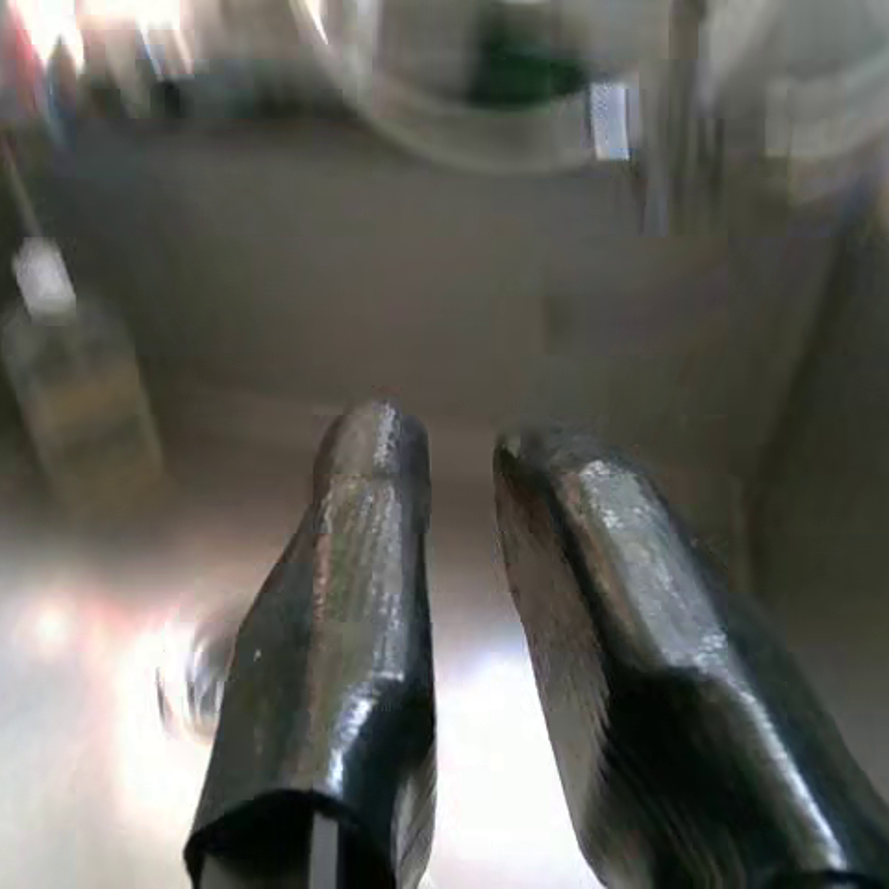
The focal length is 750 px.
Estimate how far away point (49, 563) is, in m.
0.488
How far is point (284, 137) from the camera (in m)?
0.440
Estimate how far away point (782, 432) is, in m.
0.405
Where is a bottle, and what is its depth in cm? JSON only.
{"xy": [73, 380], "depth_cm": 46.5}
